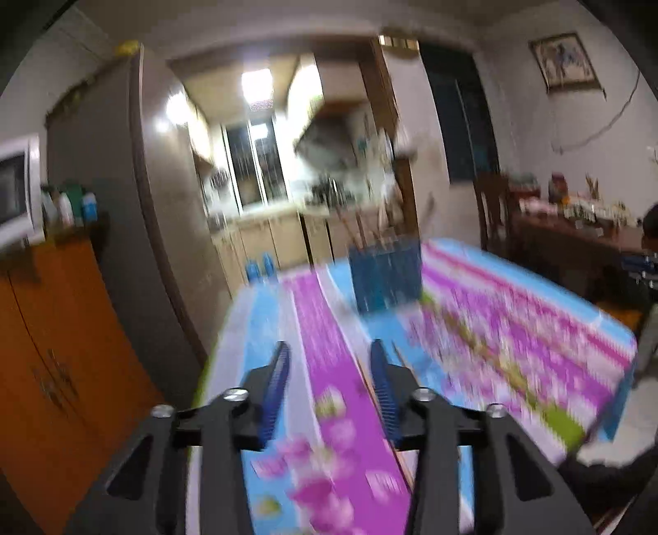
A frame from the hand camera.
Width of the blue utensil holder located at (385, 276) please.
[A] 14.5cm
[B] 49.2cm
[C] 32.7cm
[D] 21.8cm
[A] 14.5cm
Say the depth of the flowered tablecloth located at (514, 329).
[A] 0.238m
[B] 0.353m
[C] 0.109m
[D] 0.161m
[B] 0.353m
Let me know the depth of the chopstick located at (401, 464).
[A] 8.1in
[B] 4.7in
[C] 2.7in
[A] 8.1in
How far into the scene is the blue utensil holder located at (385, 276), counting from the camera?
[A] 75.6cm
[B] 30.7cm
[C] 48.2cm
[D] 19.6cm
[C] 48.2cm
